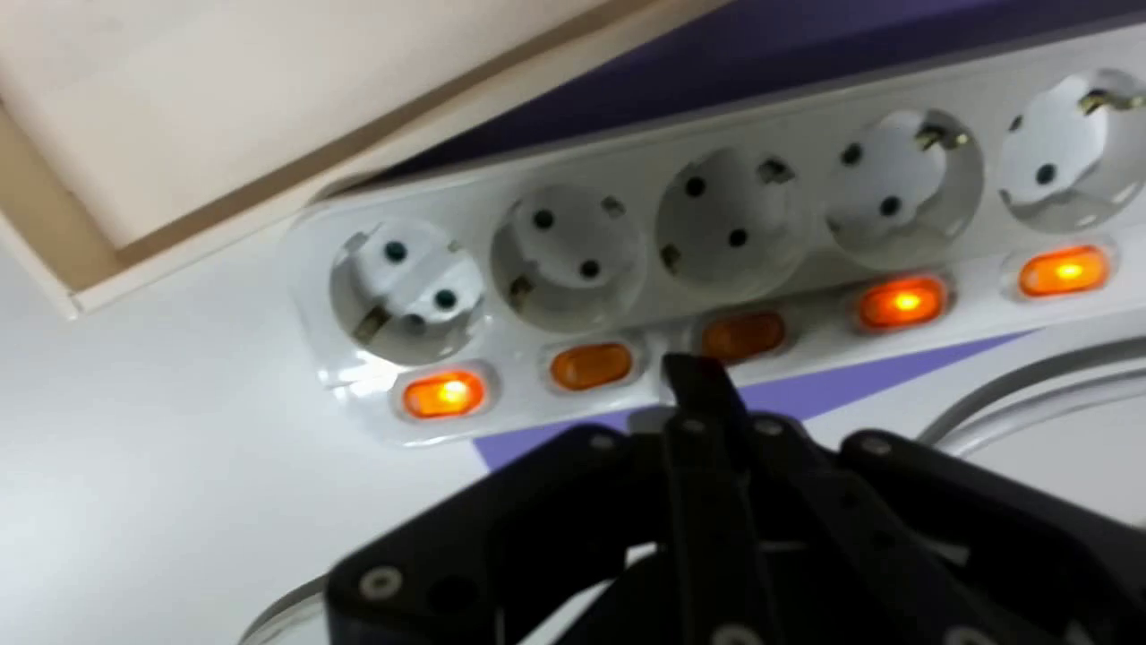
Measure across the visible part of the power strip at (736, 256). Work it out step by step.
True span: about 7.3 cm
Edge pixels: (708, 115), (761, 381)
Apparent span = sqrt((761 - 708)^2 + (381 - 115)^2) = 271 px
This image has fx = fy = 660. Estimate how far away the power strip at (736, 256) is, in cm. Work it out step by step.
Depth = focal length * true span / apparent span = 660 * 7.3 / 271 = 17.8 cm
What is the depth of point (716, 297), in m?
0.174
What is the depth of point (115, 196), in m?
0.193
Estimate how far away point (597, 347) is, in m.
0.178
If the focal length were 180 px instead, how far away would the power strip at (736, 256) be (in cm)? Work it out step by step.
Depth = focal length * true span / apparent span = 180 * 7.3 / 271 = 4.8 cm
